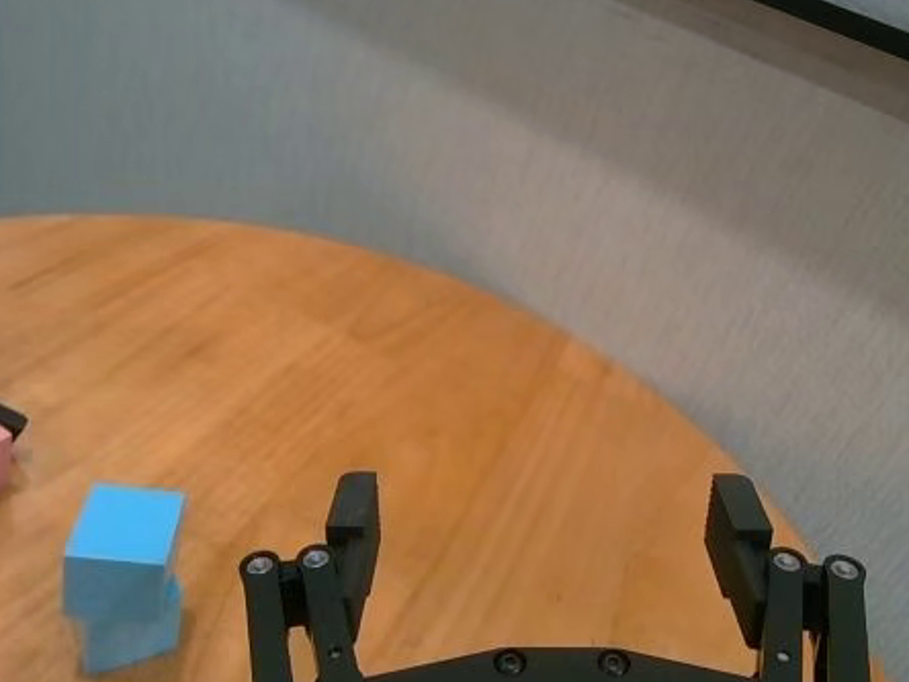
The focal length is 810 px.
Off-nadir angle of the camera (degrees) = 56
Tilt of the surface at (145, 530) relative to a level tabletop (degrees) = 0
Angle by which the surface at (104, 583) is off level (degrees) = 87
